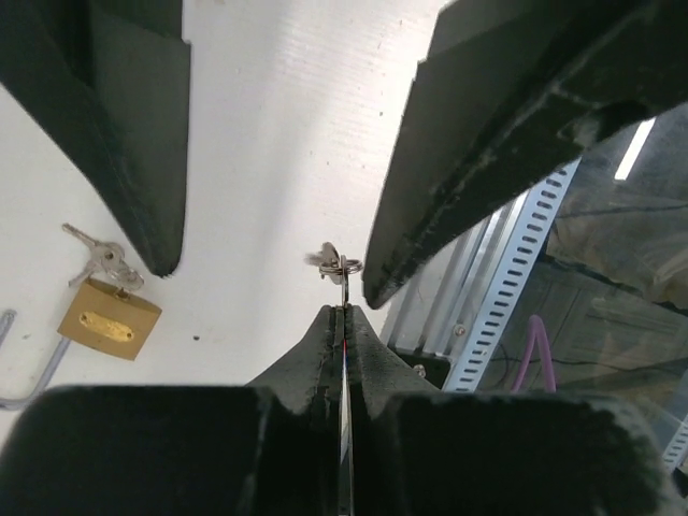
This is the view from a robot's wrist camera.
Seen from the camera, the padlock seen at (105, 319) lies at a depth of 0.300 meters.
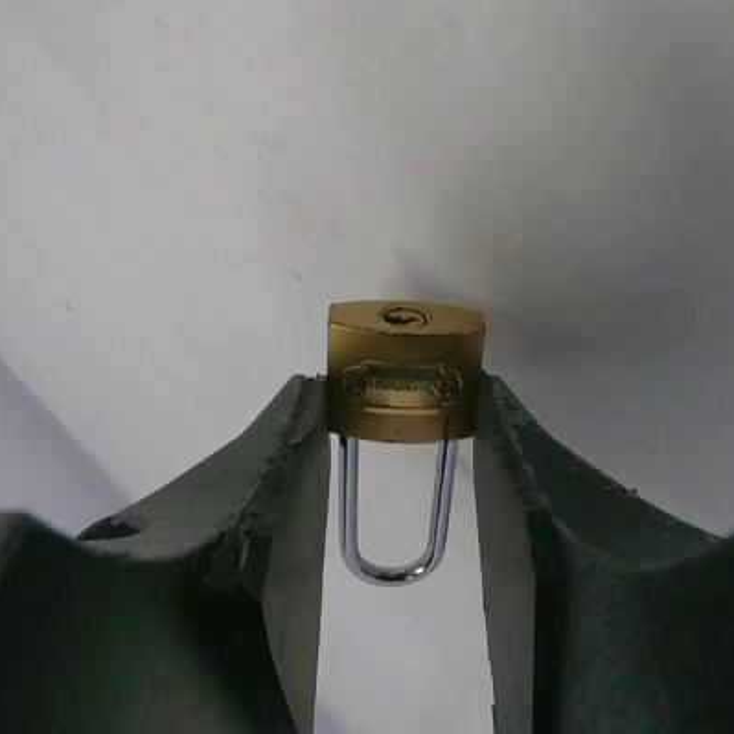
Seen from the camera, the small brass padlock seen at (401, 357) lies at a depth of 0.130 meters.
